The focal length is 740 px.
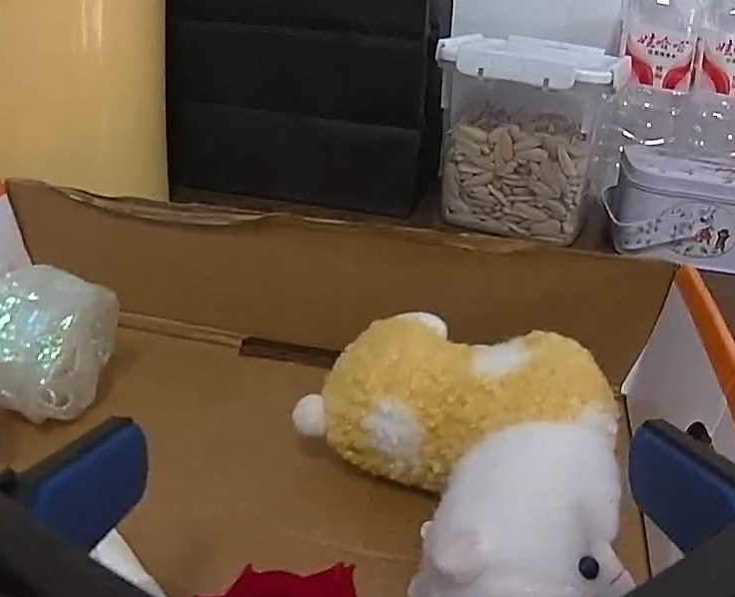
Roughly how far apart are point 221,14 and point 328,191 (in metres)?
0.154

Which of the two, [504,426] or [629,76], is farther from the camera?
[629,76]

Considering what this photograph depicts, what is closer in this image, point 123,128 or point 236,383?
point 236,383

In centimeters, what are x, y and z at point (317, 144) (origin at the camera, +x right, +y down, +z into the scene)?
(-3.6, -11.0, 52.5)

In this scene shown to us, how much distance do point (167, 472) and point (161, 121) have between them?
28.9 cm

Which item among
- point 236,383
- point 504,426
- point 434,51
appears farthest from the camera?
point 434,51

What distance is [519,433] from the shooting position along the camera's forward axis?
22.0 centimetres

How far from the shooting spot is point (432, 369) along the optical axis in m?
0.248

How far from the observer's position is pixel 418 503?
261 millimetres

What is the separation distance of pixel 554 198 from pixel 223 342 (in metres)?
0.245

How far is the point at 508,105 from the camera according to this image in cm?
46.1

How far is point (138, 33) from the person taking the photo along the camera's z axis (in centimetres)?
42.9

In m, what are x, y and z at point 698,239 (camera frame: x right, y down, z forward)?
(0.222, -0.038, 0.464)

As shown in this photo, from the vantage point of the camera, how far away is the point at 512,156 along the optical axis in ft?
1.554

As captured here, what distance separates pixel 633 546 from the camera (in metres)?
0.239

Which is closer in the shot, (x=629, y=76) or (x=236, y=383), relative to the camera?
(x=236, y=383)

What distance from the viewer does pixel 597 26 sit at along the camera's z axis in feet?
1.796

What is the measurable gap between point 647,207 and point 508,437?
302 millimetres

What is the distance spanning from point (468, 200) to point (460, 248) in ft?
0.657

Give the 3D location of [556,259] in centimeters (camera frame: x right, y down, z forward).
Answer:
(7.8, -1.6, 30.2)

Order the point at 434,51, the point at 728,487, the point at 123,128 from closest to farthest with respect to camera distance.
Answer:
1. the point at 728,487
2. the point at 123,128
3. the point at 434,51

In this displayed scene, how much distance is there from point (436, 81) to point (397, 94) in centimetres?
3.3

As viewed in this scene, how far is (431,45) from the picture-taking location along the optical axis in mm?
491
